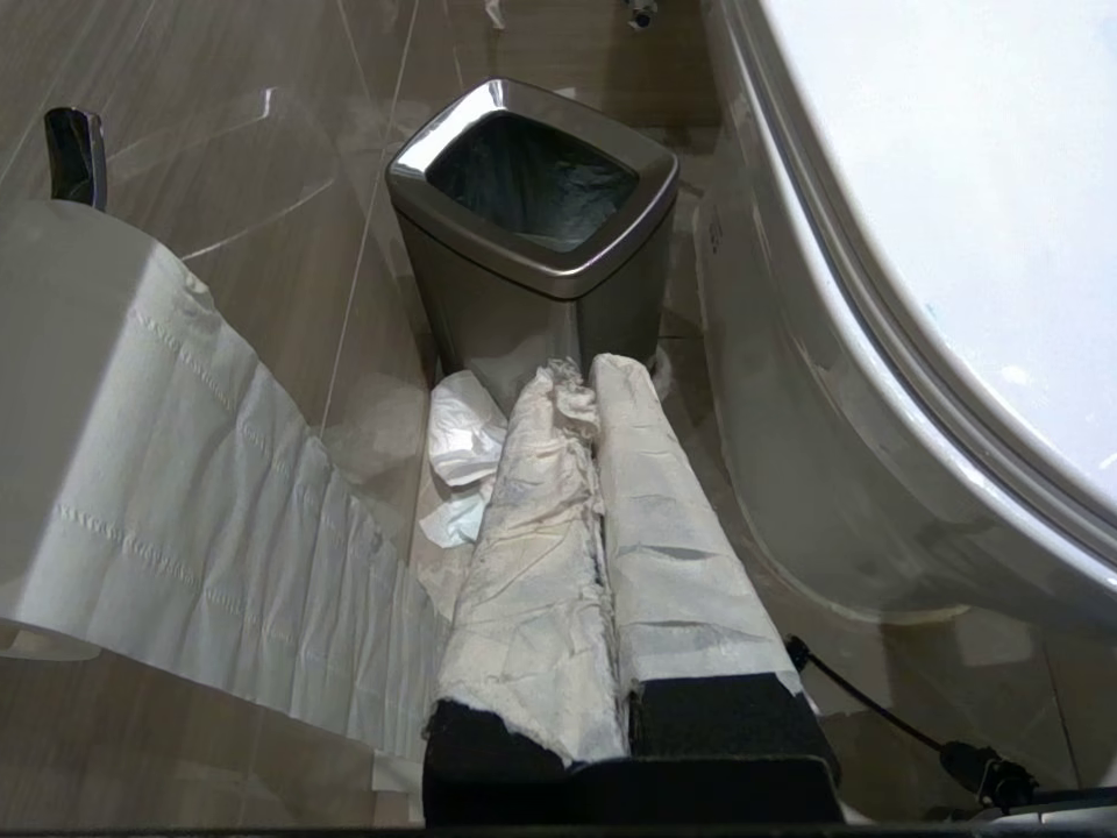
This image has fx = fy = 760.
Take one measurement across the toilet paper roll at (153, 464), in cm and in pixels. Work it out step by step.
Physical span ≈ 10.2 cm
Opposite edges: (106, 648), (201, 282)
Span in pixels = √((201 − 106)² + (648 − 282)²) = 378 px
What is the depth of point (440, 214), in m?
0.627
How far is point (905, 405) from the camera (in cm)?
36.7
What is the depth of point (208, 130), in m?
0.392
